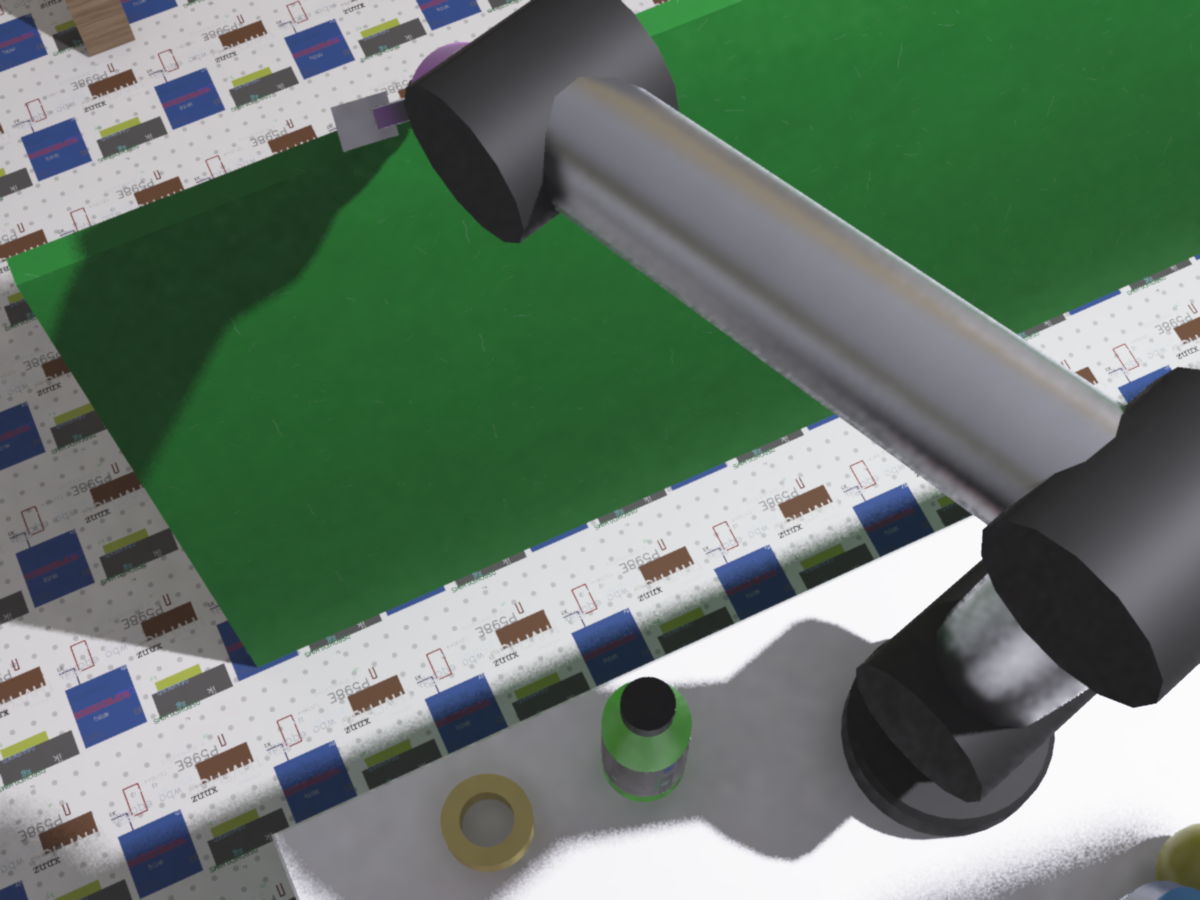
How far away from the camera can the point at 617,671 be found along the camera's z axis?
1.803 meters

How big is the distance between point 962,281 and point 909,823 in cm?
81.4

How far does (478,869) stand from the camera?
41.11 inches

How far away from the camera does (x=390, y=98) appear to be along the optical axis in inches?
81.69

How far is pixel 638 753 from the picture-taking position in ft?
3.205

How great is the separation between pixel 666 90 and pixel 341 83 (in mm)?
1279

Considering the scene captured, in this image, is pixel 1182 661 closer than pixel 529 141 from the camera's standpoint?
Yes

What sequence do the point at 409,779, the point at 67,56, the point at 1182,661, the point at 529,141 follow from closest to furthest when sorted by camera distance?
the point at 1182,661 → the point at 529,141 → the point at 409,779 → the point at 67,56

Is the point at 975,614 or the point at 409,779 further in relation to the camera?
the point at 409,779

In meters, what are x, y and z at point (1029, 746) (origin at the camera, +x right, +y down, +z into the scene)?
(0.222, 0.153, 0.928)

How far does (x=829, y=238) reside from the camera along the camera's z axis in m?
0.777

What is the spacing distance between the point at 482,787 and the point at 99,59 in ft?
4.393

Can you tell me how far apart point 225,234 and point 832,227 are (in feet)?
1.562

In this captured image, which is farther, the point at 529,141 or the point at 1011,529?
the point at 529,141

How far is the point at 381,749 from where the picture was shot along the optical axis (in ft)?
5.815

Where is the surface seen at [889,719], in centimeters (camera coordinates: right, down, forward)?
(15.6, 14.5, 96.7)

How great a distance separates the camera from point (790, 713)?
1087 millimetres

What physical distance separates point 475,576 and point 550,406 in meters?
0.334

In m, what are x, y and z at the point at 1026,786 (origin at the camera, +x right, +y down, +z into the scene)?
(0.246, 0.194, 1.033)

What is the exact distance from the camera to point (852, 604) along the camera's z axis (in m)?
1.114

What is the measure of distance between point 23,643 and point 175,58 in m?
0.717

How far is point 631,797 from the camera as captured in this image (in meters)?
1.060

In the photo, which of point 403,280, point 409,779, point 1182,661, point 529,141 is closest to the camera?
point 1182,661
